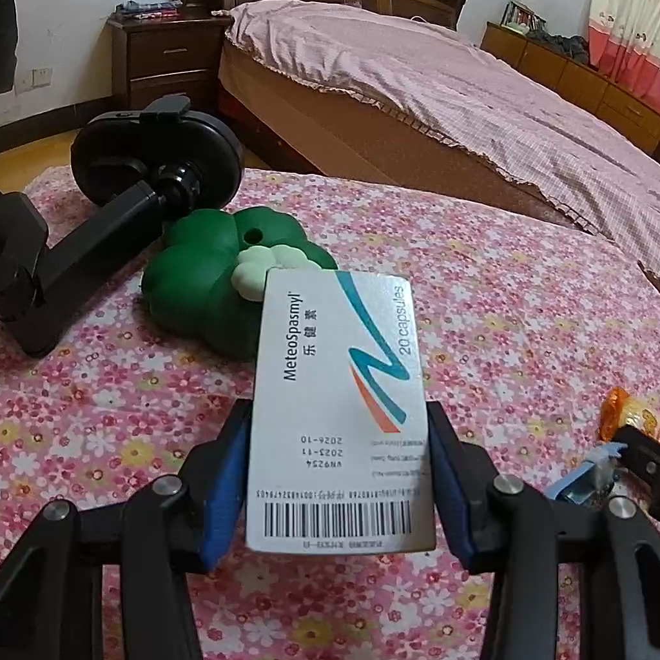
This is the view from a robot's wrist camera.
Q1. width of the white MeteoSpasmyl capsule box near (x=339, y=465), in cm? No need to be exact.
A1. ~5 centimetres

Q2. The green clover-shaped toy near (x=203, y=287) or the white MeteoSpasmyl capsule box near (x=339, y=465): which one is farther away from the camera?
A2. The green clover-shaped toy

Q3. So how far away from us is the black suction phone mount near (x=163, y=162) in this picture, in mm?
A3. ~188 millimetres

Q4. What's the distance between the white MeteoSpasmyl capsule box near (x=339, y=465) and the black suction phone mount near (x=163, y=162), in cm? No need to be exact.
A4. ~18 centimetres

